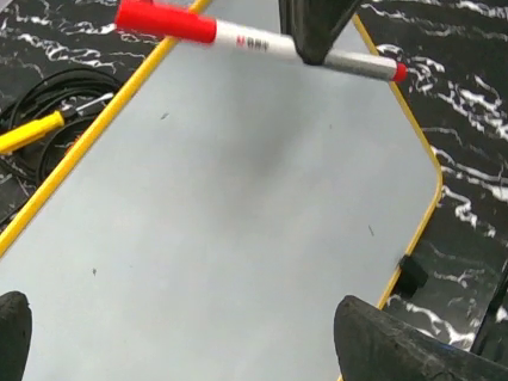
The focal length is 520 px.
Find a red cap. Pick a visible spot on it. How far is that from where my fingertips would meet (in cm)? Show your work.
Where the fingertips would meet: at (180, 301), depth ≈ 14.9 cm
Red cap: at (150, 18), depth ≈ 20.2 cm
Ahead = object depth − fingertip depth = 20.2 − 14.9 = 5.3 cm
Right of the fingertips ≈ -1.2 cm
Down from the fingertips ≈ -10.4 cm
Straight-line distance = √(ahead² + right² + down²) = √(5.3² + (-1.2)² + (-10.4)²) = 11.7 cm
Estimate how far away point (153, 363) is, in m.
0.30
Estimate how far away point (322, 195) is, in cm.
37.3
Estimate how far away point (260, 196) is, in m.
0.34
